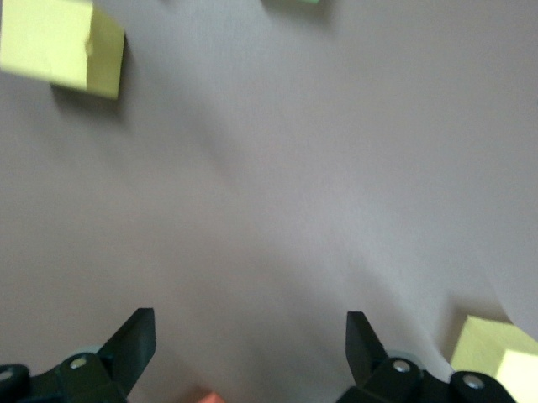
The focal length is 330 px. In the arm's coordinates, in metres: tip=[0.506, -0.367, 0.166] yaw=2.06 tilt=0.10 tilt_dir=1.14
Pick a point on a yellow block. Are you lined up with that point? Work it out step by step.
Yellow block: pixel (62, 42)
Where the gripper would land: (251, 237)
Error right in the picture ≈ -0.134 m
Error up in the picture ≈ 0.171 m
Picture right, in the arm's axes = (cos(yaw), sin(yaw)) = (cos(2.06), sin(2.06)) = (-0.470, 0.883)
Picture up, in the arm's axes = (-sin(yaw), cos(yaw)) = (-0.883, -0.470)
Move = error right * picture right + error up * picture up = -0.134 * (-0.470, 0.883) + 0.171 * (-0.883, -0.470) = (-0.088, -0.199) m
Target = tip + move = (0.506, -0.367) + (-0.088, -0.199) = (0.418, -0.566) m
Length of the move = sqrt((-0.088)^2 + (-0.199)^2) = 0.218 m
Lined up (within 0.02 m)? 0.218 >= 0.02, so no
